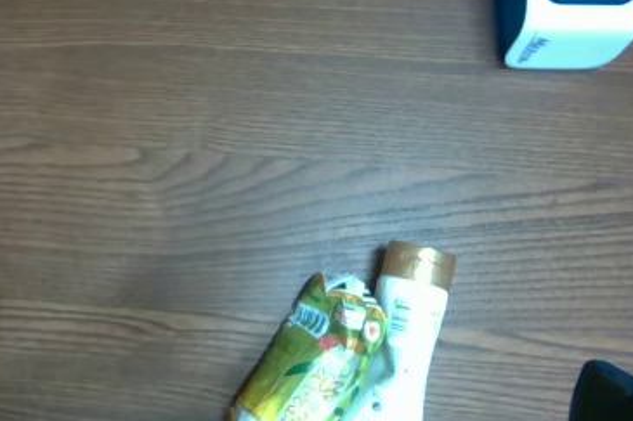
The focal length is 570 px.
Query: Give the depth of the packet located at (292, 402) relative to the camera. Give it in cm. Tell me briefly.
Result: Its depth is about 36 cm.
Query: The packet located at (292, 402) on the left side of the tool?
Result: no
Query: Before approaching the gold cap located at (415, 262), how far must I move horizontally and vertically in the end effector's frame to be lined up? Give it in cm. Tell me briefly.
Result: Shift 10 cm right and 13 cm down.
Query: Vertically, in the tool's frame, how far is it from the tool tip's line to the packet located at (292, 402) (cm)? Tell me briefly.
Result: 21 cm down.
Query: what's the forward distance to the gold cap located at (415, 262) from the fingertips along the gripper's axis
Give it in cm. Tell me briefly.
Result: 25 cm from the fingertips.
